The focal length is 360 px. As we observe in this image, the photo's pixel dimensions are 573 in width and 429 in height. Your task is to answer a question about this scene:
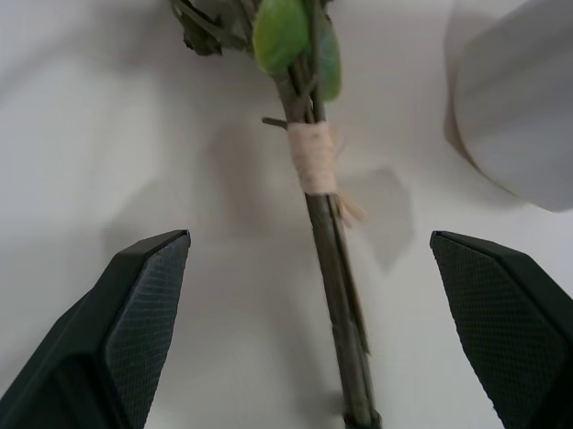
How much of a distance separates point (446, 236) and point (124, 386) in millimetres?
83

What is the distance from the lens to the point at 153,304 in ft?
0.246

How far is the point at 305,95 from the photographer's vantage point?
0.106 meters

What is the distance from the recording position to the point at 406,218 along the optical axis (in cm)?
15.0

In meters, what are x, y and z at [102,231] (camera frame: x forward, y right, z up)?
(0.128, -0.065, -0.006)

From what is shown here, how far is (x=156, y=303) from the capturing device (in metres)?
0.076

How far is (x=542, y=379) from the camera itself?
61 mm

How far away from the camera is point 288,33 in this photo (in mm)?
97

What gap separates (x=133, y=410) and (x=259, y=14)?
9.5cm

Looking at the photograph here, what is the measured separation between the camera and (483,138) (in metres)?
0.153

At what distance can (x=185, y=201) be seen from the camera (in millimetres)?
131

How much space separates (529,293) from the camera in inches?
2.58

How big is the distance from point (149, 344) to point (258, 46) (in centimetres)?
8.0

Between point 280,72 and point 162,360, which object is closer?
point 162,360

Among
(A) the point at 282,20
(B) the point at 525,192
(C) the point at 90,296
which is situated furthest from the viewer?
(B) the point at 525,192

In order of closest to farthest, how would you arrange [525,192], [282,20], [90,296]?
[90,296] < [282,20] < [525,192]

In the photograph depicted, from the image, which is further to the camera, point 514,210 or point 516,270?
point 514,210

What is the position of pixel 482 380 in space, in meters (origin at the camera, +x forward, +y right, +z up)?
(0.078, 0.043, -0.036)

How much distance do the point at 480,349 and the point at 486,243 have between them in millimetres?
25

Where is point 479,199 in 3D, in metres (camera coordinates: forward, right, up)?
(0.161, 0.086, 0.007)

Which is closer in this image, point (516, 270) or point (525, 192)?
point (516, 270)

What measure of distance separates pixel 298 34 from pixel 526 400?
0.098 m
